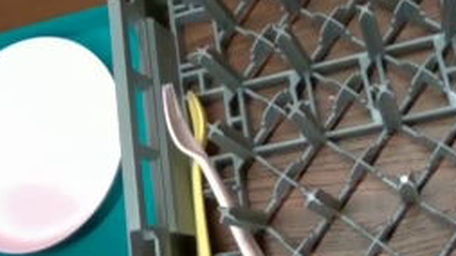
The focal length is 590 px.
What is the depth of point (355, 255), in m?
0.398
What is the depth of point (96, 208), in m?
0.467
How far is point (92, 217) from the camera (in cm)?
47.6
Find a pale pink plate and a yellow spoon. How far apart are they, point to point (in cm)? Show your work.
Pale pink plate: at (29, 148), depth ≈ 51.3 cm
Yellow spoon: at (197, 114), depth ≈ 43.9 cm
Difference in the image plane ≈ 15.3 cm
Depth difference = 51.3 - 43.9 = 7.4 cm
Straight-line distance = √(difference in the image plane² + depth difference²) = √(15.3² + 7.4²) = 17.0 cm
